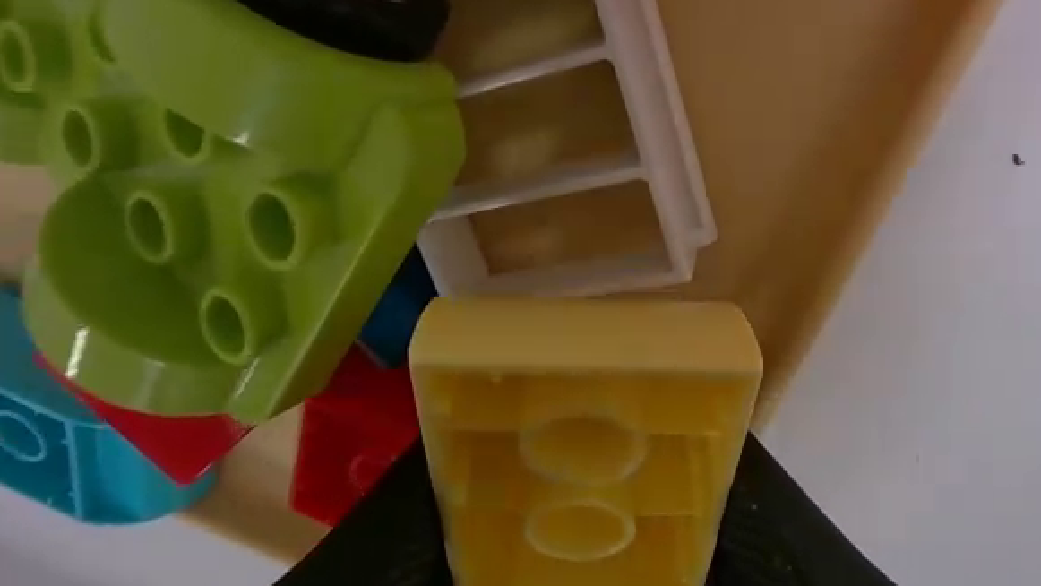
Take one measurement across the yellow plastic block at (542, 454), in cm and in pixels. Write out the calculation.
Real size: about 3.2 cm
Opposite edges: (427, 454), (737, 454)
Size in pixels = 737 - 427 = 310 px
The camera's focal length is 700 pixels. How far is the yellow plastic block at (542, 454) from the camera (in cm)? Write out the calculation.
Depth = focal length * real size / size in pixels = 700 * 3.2 / 310 = 7.2 cm
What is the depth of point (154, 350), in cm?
7.8
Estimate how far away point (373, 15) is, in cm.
6.9
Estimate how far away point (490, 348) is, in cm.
6.7
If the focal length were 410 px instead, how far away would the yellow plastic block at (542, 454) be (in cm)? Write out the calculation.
Depth = focal length * real size / size in pixels = 410 * 3.2 / 310 = 4.2 cm
